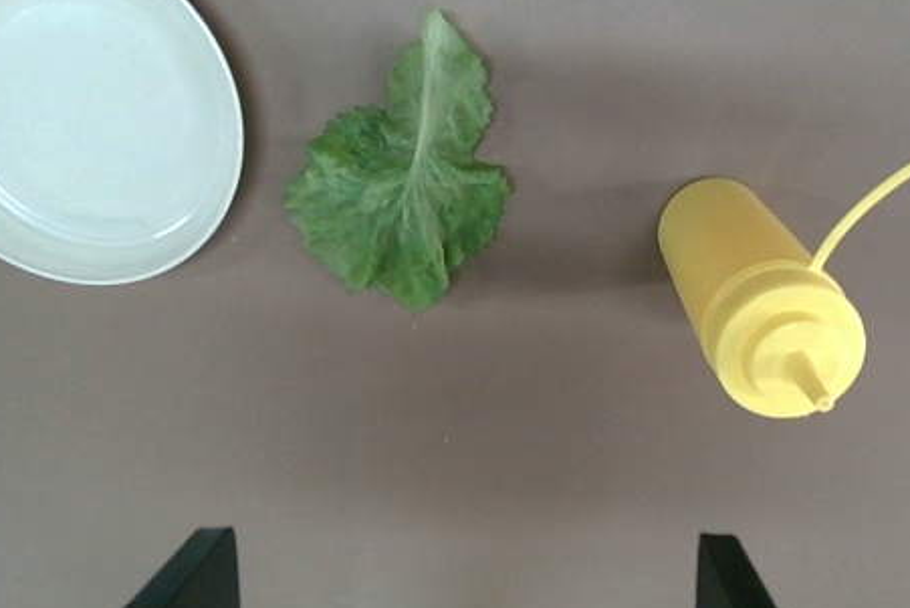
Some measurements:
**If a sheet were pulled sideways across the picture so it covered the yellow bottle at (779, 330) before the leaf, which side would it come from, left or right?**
Right.

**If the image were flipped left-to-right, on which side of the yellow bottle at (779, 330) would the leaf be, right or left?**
Right.

